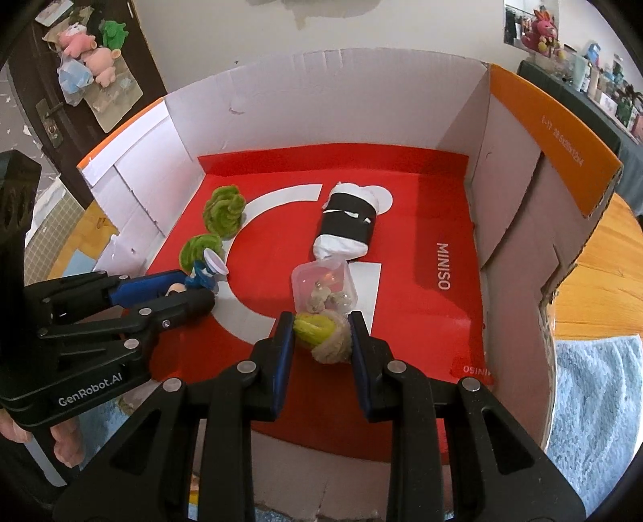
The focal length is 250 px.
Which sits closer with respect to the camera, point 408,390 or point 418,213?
point 408,390

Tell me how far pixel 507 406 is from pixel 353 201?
0.147 m

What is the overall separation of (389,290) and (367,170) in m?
0.108

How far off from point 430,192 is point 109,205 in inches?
10.10

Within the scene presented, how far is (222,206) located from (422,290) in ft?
0.479

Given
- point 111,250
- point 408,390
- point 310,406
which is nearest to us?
point 408,390

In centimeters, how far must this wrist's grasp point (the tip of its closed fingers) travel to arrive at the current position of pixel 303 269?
3.5

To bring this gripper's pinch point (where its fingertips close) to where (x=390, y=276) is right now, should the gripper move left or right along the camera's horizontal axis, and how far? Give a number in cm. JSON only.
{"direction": "right", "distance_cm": 4.1}

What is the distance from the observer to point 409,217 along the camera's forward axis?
16.6cm

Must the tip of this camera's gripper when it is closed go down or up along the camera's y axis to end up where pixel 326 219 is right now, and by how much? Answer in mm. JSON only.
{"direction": "up", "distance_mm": 60}

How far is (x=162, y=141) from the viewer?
183mm

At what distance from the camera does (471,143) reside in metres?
0.146

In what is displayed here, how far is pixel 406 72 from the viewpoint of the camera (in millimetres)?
124

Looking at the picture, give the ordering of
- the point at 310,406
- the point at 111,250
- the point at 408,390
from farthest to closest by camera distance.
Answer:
the point at 111,250 → the point at 310,406 → the point at 408,390

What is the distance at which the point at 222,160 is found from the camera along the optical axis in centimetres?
22.1

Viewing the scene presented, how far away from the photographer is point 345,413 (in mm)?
100

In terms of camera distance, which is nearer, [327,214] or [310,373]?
[310,373]

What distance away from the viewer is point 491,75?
3.83 inches

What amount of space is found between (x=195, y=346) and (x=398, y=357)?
12.0 cm

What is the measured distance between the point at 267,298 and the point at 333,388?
0.222 ft

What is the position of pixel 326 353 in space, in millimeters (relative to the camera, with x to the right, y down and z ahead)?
(3, 41, 99)

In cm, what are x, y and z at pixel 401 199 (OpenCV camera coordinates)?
(6.2, -4.2, 17.6)

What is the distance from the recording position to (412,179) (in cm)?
18.4

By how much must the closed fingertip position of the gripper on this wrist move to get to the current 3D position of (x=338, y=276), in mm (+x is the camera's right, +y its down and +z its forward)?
(9, -26, 7)

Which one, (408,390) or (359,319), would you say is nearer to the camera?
(408,390)

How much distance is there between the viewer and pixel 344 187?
16.5cm

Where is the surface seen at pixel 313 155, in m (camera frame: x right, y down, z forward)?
(-0.005, -0.086, 0.199)
